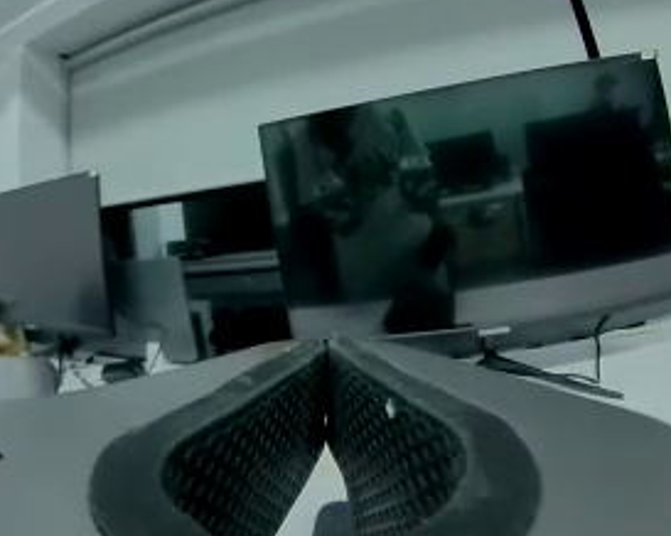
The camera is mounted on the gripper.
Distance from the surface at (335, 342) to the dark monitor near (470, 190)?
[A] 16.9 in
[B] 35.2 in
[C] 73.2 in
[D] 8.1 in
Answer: A
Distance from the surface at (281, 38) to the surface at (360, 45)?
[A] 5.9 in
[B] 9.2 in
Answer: B
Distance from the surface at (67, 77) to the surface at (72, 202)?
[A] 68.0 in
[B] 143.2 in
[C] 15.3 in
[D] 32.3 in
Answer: D
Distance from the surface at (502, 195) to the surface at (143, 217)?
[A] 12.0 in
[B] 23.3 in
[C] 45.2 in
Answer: C
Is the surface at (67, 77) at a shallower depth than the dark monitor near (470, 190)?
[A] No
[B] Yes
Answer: A
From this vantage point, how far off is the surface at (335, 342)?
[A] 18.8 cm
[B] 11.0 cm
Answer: B
